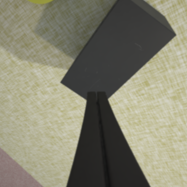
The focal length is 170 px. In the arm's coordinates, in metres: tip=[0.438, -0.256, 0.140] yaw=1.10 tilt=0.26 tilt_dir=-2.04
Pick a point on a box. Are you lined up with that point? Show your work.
Box: at (119, 46)
Going straight down, the gripper lands at: (111, 45)
Error right in the picture ≈ 0.011 m
Error up in the picture ≈ -0.001 m
Picture right, in the arm's axes = (cos(yaw), sin(yaw)) = (cos(1.10), sin(1.10)) = (0.454, 0.891)
Picture up, in the arm's axes = (-sin(yaw), cos(yaw)) = (-0.891, 0.454)
Move = error right × picture right + error up × picture up = 0.011 × (0.454, 0.891) + (-0.001) × (-0.891, 0.454) = (0.006, 0.009) m
Target = tip + move = (0.438, -0.256) + (0.006, 0.009) = (0.444, -0.247) m
Length of the move = √(0.006² + 0.009²) = 0.011 m
Lined up (within 0.02 m)? 0.011 < 0.02, so yes
